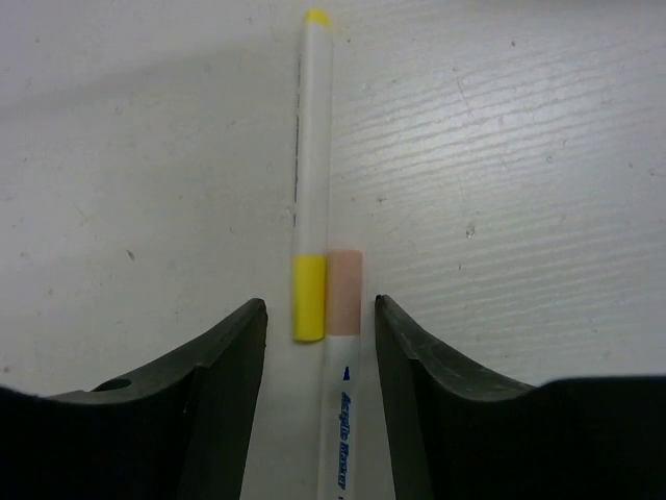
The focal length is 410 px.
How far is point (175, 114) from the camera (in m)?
0.163
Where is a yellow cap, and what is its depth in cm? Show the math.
Position in the image: (308, 299)
Opposite edges: (309, 255), (309, 341)
Apparent span = 341 - 255 = 86 px
Actual span: about 3.1 cm
Distance from the camera = focal length * actual span / apparent span = 410 * 3.1 / 86 = 14.8 cm
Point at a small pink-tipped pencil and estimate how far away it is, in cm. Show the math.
Position in the image: (336, 438)
Opposite edges: (323, 374), (357, 375)
Apparent span = sqrt((357 - 323)^2 + (375 - 374)^2) = 34 px
Actual span: about 1.3 cm
Distance from the camera = focal length * actual span / apparent span = 410 * 1.3 / 34 = 15.7 cm
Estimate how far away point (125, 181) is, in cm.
16.5
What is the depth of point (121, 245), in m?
0.165
